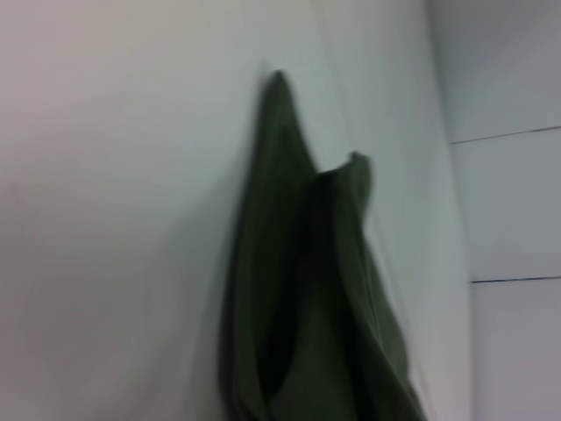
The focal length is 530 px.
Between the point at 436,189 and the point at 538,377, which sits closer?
the point at 436,189

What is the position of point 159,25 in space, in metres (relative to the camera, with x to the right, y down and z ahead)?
(-0.038, -0.063, 0.179)

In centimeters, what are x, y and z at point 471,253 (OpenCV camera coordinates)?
(43.1, 8.6, 117.9)

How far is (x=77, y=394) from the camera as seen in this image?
0.433 feet

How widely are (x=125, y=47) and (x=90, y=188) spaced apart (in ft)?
0.155

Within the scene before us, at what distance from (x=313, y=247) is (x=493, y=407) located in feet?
3.017

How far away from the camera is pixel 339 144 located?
36.2cm

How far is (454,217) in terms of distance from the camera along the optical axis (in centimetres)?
100.9

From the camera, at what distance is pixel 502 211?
42.89 inches

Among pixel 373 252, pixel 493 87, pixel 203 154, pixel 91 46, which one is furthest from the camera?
pixel 493 87

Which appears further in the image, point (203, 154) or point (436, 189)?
point (436, 189)

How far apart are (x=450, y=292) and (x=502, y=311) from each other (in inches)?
14.91

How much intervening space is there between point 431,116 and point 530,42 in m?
0.217

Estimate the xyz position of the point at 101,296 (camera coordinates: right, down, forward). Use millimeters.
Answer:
(-46, 22, 142)

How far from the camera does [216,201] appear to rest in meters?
0.203

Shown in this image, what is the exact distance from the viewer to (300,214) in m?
0.260

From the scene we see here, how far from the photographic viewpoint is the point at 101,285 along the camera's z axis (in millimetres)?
142

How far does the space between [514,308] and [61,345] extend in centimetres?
118.1

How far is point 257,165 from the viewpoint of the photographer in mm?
237

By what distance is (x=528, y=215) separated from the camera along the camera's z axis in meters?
1.083

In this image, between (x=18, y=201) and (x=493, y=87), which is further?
(x=493, y=87)

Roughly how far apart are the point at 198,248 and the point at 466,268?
107.0 cm

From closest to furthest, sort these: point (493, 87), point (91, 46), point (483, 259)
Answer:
point (91, 46), point (493, 87), point (483, 259)
